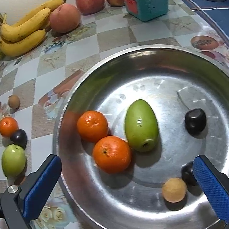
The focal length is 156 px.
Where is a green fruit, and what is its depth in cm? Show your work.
Pixel: (141, 125)
Opposite edges: (138, 99), (144, 152)
Span in pixels = √((144 − 138)² + (152 − 99)²) = 53 px
Actual span ≈ 5.6 cm
Distance = focal length × actual span ÷ span in pixels = 156 × 5.6 ÷ 53 = 16.5 cm
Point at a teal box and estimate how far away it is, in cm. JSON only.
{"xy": [147, 0], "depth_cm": 22.8}
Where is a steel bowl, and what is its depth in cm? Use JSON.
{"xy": [178, 63], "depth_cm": 19.5}
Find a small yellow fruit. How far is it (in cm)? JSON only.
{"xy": [174, 190], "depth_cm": 13.0}
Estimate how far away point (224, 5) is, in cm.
27.9
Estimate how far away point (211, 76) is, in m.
0.176
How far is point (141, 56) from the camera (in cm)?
20.1
